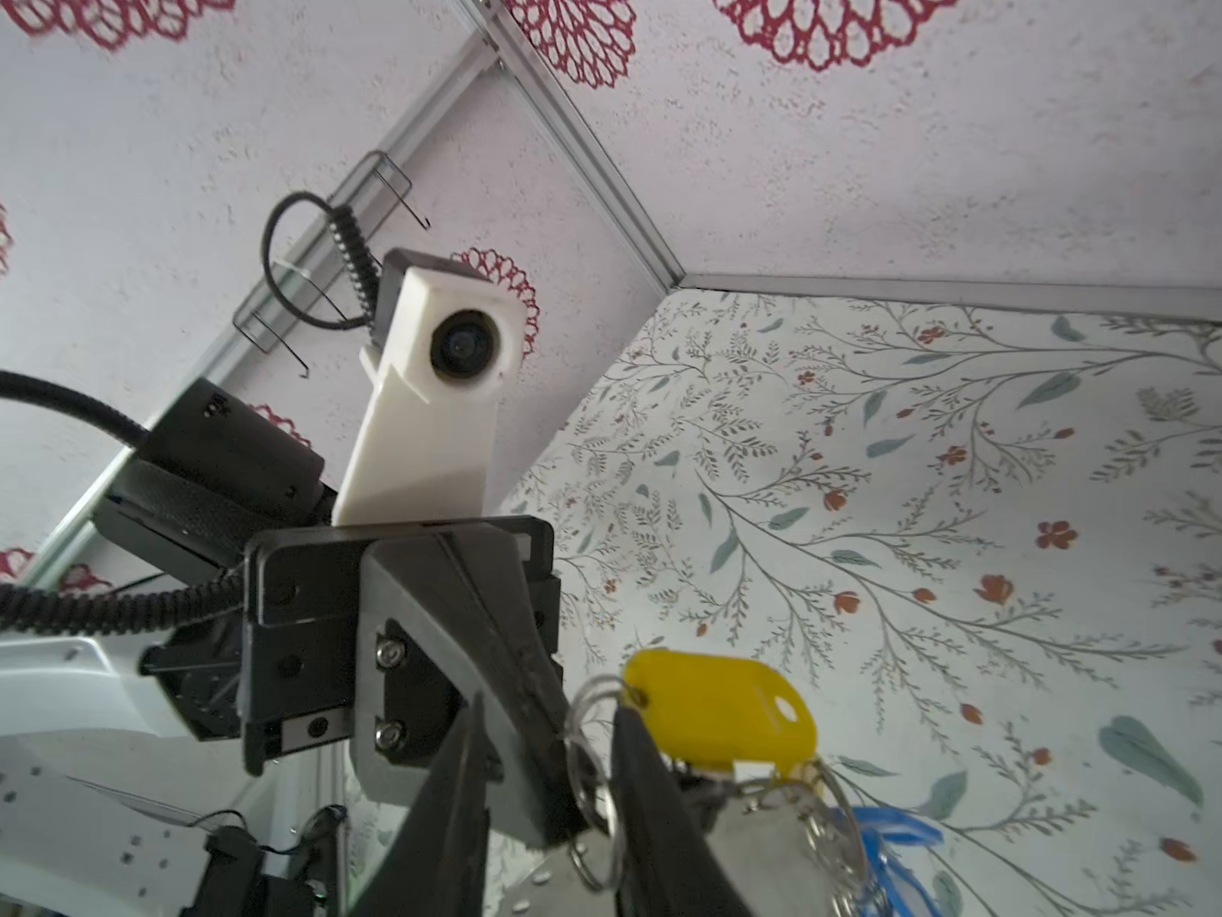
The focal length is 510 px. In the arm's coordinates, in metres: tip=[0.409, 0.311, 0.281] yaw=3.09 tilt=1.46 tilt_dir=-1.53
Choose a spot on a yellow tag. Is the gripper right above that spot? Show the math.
Yellow tag: at (717, 719)
Spot straight below the gripper: (571, 755)
Offset right in the image ≈ 0.024 m
Offset up in the image ≈ 0.005 m
Image right, in the arm's axes = (cos(yaw), sin(yaw)) = (cos(3.09), sin(3.09)) = (-0.999, 0.052)
Image up, in the arm's axes = (-sin(yaw), cos(yaw)) = (-0.052, -0.999)
Move = offset right × image right + offset up × image up = 0.024 × (-0.999, 0.052) + 0.005 × (-0.052, -0.999) = (-0.024, -0.004) m
Target = tip + move = (0.409, 0.311) + (-0.024, -0.004) = (0.385, 0.307) m
Distance to move = √((-0.024)² + (-0.004)²) = 0.024 m
Lined up (within 0.02 m)? 0.024 ≥ 0.02, so no
